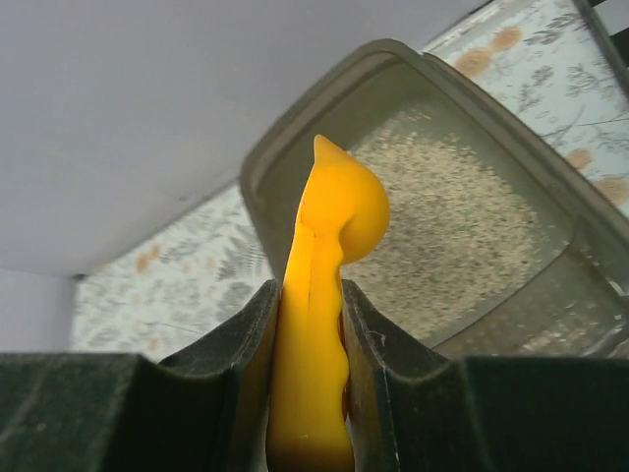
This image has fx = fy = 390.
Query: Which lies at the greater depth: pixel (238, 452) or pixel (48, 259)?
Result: pixel (48, 259)
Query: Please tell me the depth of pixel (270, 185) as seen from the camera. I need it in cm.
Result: 44.8 centimeters
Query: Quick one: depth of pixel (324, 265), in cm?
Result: 15.3 centimeters
